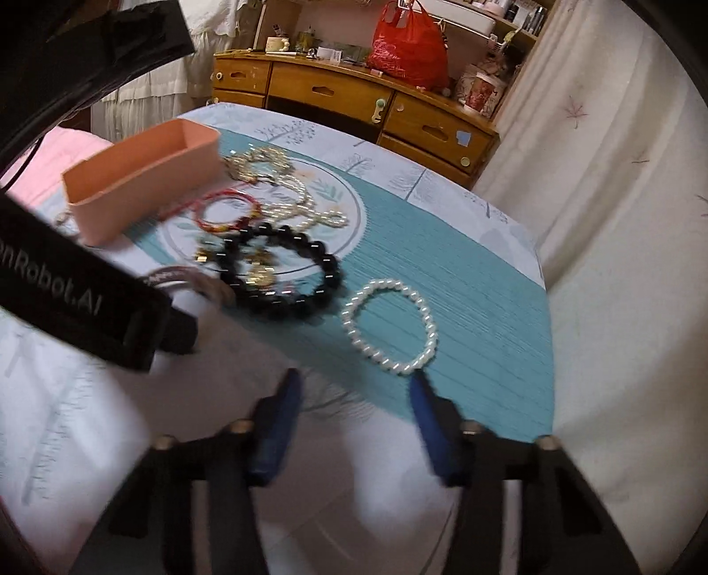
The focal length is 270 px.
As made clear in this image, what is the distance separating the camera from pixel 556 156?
34.9 cm

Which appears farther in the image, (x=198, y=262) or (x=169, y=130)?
(x=169, y=130)

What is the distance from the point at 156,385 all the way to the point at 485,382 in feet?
0.740

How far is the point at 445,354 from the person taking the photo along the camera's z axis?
7.51 inches

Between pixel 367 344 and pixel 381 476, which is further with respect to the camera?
pixel 367 344

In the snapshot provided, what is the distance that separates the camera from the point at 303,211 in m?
0.232

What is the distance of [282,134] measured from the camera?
1.099 feet

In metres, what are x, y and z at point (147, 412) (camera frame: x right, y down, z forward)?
(-0.119, 0.062, 0.111)

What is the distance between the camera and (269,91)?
2.521 feet

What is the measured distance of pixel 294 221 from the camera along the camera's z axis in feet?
0.750

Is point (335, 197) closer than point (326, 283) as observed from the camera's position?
No

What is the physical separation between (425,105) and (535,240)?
588 millimetres

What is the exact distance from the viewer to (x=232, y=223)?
0.681 ft

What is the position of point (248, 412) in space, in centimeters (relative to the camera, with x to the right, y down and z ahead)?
(-6.0, 6.0, 13.3)

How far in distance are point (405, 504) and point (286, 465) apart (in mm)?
71

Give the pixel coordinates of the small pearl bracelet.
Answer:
(390, 325)

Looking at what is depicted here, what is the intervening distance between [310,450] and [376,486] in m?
0.043

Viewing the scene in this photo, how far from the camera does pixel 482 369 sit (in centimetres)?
19.1
